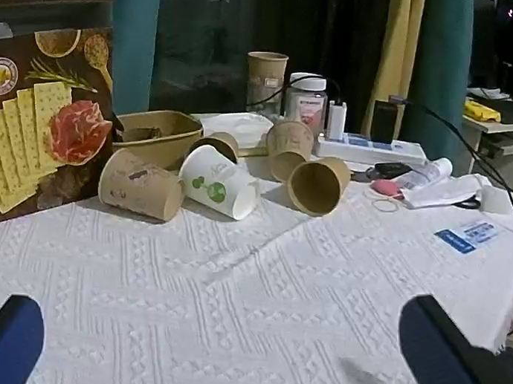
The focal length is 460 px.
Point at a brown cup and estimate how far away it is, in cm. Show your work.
Position in the image: (135, 185)
Edge pixels: (103, 170), (179, 207)
Size in the image = sqrt((179 - 103)**2 + (207 - 170)**2) = 85 px
True size ~ 10.1 cm
Distance = focal length * true size / size in the image = 460 * 10.1 / 85 = 54.7 cm
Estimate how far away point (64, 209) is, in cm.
54.9
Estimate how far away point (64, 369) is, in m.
0.316
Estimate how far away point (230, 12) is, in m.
1.527
